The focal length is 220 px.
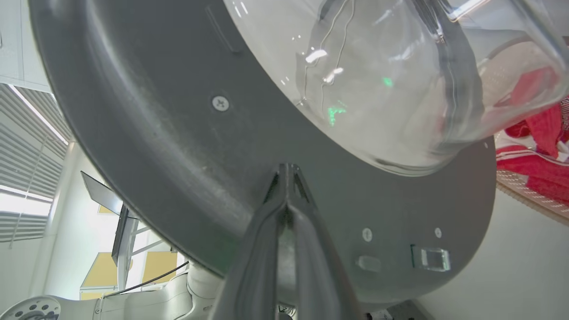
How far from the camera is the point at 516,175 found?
0.383 metres

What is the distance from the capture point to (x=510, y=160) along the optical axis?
1.288 ft
